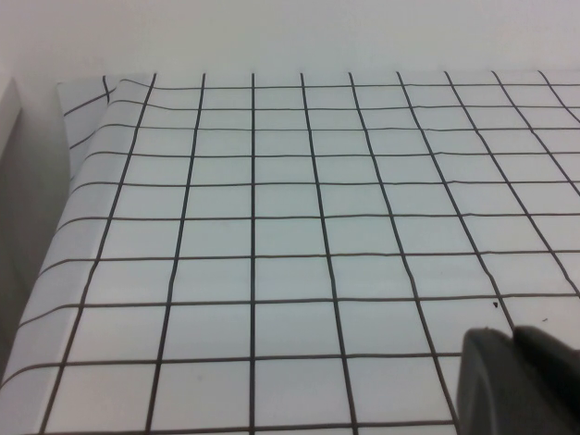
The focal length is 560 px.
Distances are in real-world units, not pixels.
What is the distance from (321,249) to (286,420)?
4.89 inches

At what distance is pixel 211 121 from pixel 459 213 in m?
0.223

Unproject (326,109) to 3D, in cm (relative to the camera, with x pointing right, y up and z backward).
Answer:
(3.3, 9.8, -50.8)

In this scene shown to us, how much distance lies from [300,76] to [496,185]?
0.226 metres

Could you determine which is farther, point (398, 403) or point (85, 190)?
point (85, 190)

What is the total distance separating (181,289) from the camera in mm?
333

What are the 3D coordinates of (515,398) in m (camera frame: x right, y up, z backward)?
(0.032, -0.026, -0.081)

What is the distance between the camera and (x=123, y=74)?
543mm

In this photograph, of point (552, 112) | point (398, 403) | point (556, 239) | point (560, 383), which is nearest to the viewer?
point (560, 383)

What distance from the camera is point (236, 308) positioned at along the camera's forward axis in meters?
0.323

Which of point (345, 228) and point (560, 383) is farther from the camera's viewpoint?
point (345, 228)

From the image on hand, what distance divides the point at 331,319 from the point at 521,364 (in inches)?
9.12

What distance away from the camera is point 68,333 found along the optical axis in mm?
305

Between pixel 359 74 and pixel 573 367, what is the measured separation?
493 millimetres

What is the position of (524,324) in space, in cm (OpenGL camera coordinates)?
(13.3, -6.1, -32.1)

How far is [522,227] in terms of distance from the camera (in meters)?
0.388

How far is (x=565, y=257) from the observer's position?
363 mm

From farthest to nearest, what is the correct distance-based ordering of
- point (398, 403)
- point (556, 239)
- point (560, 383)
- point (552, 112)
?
point (552, 112) > point (556, 239) > point (398, 403) > point (560, 383)

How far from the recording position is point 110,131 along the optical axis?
47.0 cm

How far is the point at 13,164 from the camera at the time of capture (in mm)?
602

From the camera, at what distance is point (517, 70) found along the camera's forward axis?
561 mm

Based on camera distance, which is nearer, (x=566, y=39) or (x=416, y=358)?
(x=416, y=358)

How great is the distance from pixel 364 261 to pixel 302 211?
6.3 cm
